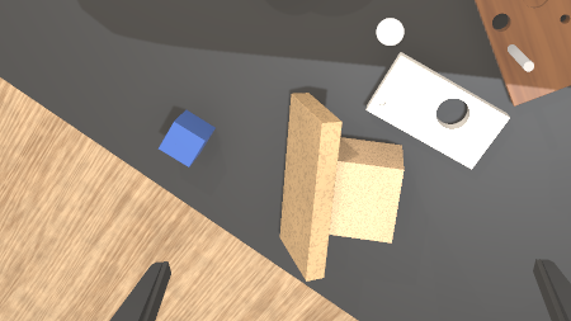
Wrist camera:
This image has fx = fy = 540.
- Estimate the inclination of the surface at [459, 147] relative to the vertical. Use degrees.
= 90
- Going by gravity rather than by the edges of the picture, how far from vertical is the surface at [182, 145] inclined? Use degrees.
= 90
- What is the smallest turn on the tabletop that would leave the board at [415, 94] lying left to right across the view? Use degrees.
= 27
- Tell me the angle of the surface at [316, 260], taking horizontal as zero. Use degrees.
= 30
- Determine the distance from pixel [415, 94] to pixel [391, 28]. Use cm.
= 6
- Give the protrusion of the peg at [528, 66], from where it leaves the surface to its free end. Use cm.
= 6
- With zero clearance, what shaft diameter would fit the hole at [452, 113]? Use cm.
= 3
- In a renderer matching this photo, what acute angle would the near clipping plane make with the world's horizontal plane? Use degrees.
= 27
